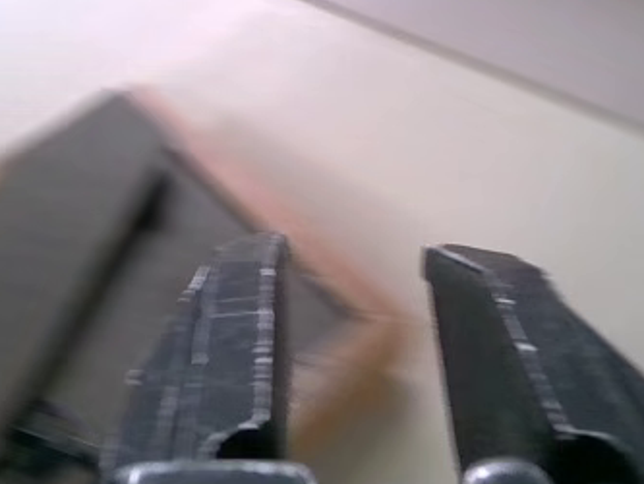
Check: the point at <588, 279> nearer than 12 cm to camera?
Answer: No
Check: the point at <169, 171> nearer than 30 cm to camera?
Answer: Yes
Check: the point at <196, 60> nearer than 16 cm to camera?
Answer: No
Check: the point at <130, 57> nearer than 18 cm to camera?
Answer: No
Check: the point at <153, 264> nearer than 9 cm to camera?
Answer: No
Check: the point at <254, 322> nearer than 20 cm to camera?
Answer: Yes
